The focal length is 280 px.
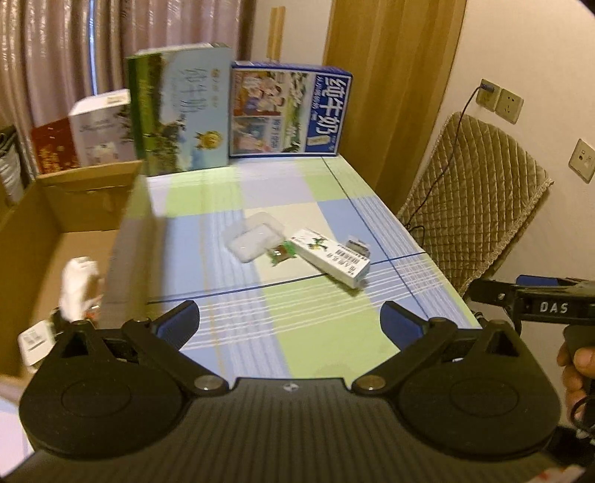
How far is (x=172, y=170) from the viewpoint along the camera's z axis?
0.561m

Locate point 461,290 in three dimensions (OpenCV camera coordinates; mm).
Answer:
(564, 188, 774)

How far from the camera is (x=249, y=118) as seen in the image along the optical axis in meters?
0.585

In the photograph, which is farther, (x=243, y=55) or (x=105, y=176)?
(x=243, y=55)

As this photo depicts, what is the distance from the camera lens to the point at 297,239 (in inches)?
16.76

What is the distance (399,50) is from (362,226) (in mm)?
580

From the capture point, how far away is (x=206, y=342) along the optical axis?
0.313 meters

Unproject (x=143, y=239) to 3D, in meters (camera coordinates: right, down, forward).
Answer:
(-0.208, 0.008, 0.351)

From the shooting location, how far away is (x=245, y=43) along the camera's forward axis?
3.869ft

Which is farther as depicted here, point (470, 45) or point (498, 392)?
point (470, 45)

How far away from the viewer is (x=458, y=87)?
0.738 metres

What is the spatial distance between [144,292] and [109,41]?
1.328m

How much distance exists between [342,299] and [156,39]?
141.1cm

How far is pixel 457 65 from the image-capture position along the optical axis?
703 mm

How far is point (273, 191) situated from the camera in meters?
0.562

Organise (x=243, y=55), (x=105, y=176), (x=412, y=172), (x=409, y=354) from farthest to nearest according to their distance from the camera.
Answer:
(x=243, y=55) → (x=412, y=172) → (x=105, y=176) → (x=409, y=354)

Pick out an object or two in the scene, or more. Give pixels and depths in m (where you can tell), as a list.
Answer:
- white carton [331, 258]: 0.385 m
- cardboard box [45, 238]
- clear plastic lid [255, 238]
- table [335, 334]: 0.344 m

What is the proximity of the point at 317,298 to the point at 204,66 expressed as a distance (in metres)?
0.457
